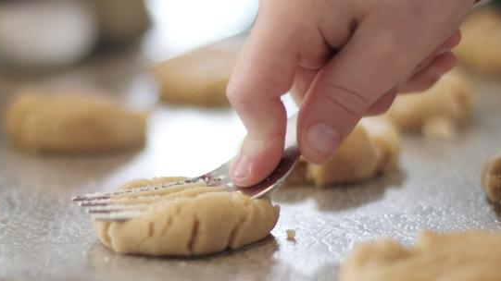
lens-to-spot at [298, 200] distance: 44 cm
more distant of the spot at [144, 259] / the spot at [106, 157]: The spot at [106, 157]
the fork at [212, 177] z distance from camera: 42 cm
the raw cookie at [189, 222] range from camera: 38 cm
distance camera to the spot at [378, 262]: 34 cm
